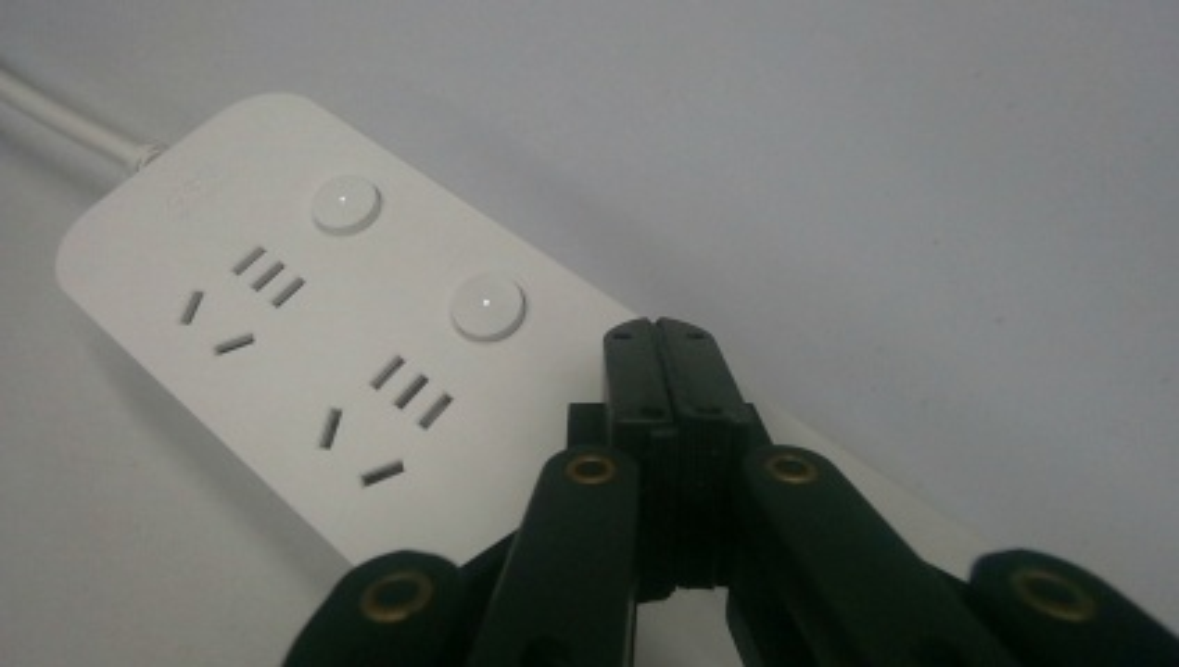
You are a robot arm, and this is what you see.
the round button located at [488, 304] z distance from camera: 12 cm
